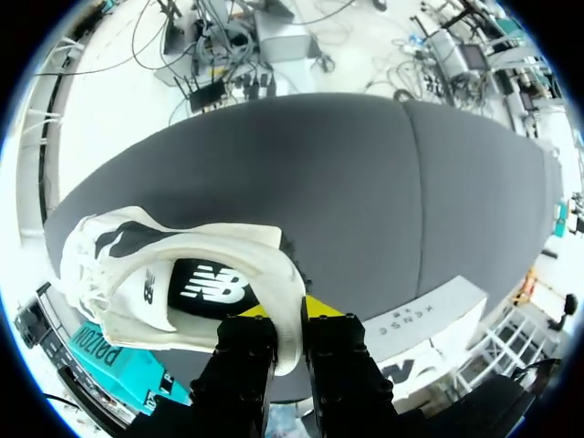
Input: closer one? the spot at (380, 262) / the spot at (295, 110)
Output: The spot at (295, 110)
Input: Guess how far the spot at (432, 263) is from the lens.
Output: 30.0 cm
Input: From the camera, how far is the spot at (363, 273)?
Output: 29.3 cm
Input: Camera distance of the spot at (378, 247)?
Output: 28.4 cm
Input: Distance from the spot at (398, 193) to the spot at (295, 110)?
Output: 19.8 cm
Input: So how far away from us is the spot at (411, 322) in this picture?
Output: 26.8 cm
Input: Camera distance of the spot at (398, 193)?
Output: 26.7 cm
